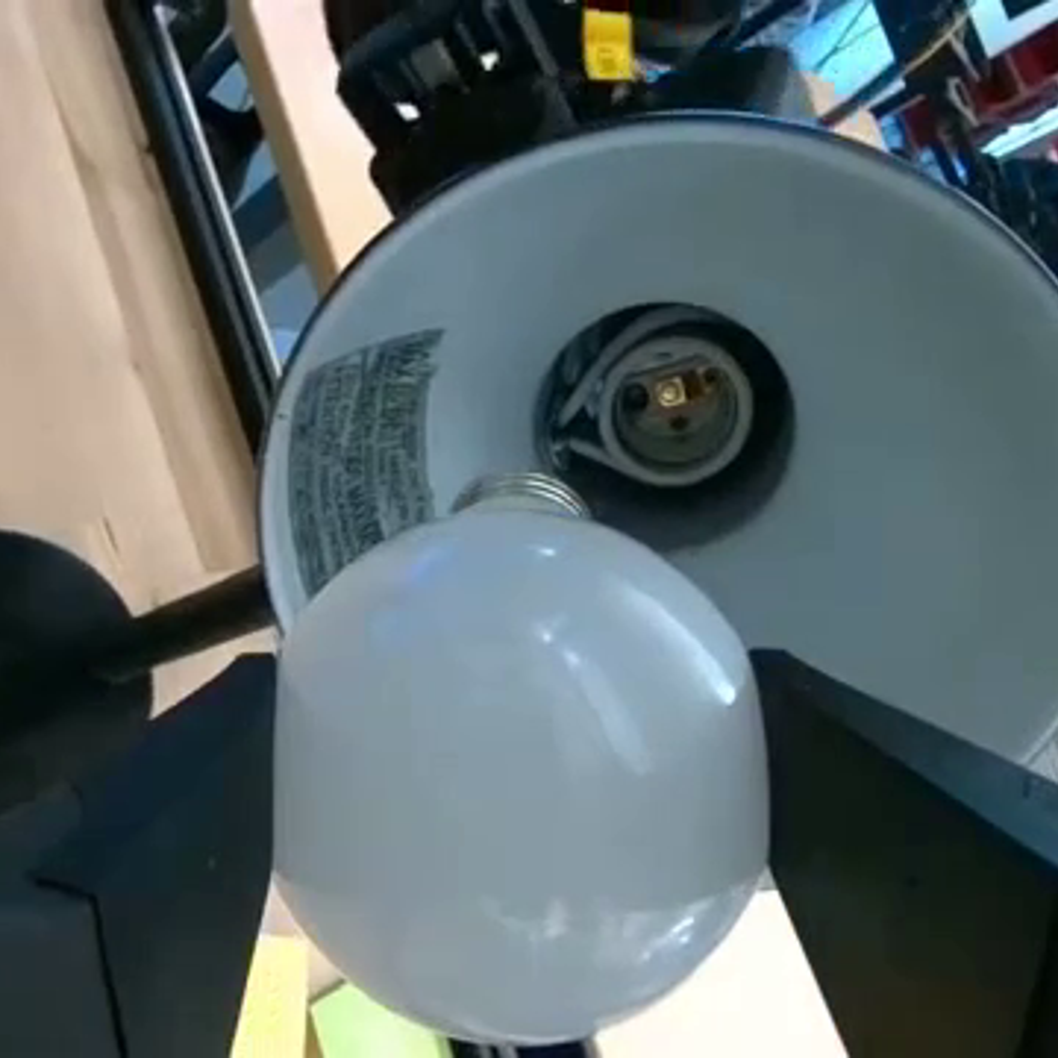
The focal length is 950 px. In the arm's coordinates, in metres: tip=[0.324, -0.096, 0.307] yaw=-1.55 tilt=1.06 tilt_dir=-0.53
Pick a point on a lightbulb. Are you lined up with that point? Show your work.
Lightbulb: at (515, 783)
Where the gripper would land if lowered vertically: (522, 694)
Offset right in the picture ≈ -0.011 m
Offset up in the picture ≈ -0.013 m
Picture right, in the arm's axes = (cos(yaw), sin(yaw)) = (cos(-1.55), sin(-1.55)) = (0.021, -1.000)
Picture up, in the arm's axes = (-sin(yaw), cos(yaw)) = (1.000, 0.021)
Move = offset right * picture right + offset up * picture up = -0.011 * (0.021, -1.000) + (-0.013) * (1.000, 0.021) = (-0.013, 0.011) m
Goal = tip + move = (0.324, -0.096) + (-0.013, 0.011) = (0.311, -0.085) m
Length of the move = sqrt((-0.013)^2 + 0.011^2) = 0.017 m
Lined up (within 0.02 m)? 0.017 < 0.02, so yes
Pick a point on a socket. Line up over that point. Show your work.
Socket: at (671, 404)
Where the gripper would land if lowered vertically: (522, 694)
Offset right in the picture ≈ 0.079 m
Offset up in the picture ≈ 0.089 m
Picture right, in the arm's axes = (cos(yaw), sin(yaw)) = (cos(-1.55), sin(-1.55)) = (0.021, -1.000)
Picture up, in the arm's axes = (-sin(yaw), cos(yaw)) = (1.000, 0.021)
Move = offset right * picture right + offset up * picture up = 0.079 * (0.021, -1.000) + 0.089 * (1.000, 0.021) = (0.091, -0.077) m
Goal = tip + move = (0.324, -0.096) + (0.091, -0.077) = (0.415, -0.173) m
Length of the move = sqrt(0.091^2 + (-0.077)^2) = 0.119 m
Lined up already (within 0.02 m)? 0.119 >= 0.02, so no
